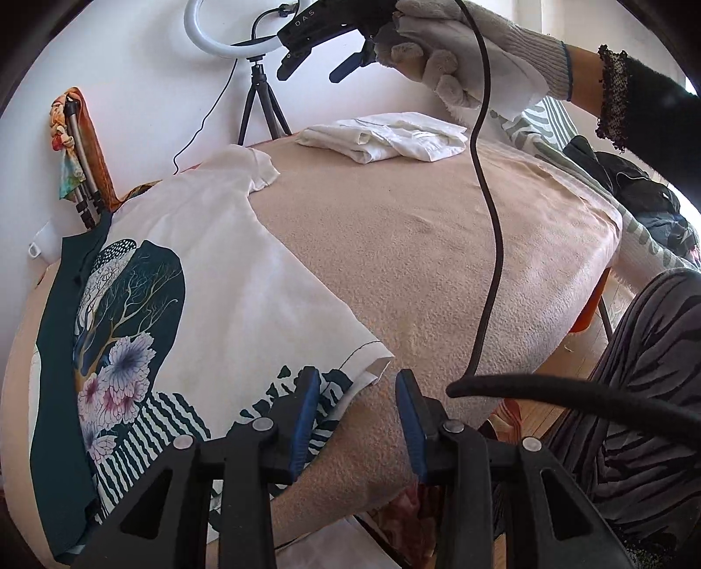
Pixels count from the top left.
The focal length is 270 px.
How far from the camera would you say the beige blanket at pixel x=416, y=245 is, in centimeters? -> about 21.3 cm
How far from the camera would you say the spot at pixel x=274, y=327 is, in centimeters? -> about 16.2 cm
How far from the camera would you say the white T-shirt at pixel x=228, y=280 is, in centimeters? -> about 19.4 cm
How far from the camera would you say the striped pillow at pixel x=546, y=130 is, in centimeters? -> about 52.0 cm
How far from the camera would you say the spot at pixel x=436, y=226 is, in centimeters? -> about 23.1 cm
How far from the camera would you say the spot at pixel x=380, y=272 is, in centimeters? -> about 19.3 cm
